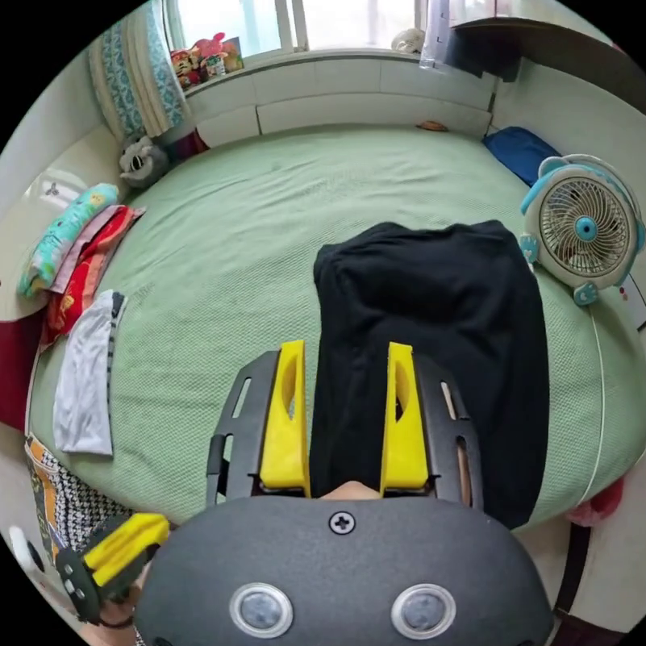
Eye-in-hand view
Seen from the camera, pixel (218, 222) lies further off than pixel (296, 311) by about 7.4 inches.
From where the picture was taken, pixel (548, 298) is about 11.6 inches away.
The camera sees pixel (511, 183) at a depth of 21.0 inches.
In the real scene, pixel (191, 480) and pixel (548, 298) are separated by 27.4 inches, point to point.
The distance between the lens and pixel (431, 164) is 23.4 inches.
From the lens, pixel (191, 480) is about 10.0 inches away.
